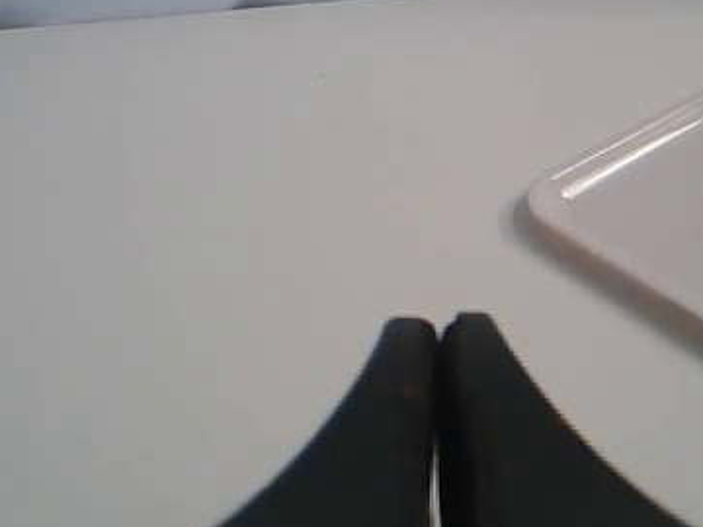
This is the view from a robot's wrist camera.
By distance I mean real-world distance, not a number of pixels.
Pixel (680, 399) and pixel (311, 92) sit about 12.0 inches from each other.
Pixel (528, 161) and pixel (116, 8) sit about 14.2 inches from each other.
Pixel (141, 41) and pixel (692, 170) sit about 15.2 inches from each other.
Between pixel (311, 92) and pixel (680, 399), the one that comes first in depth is pixel (680, 399).
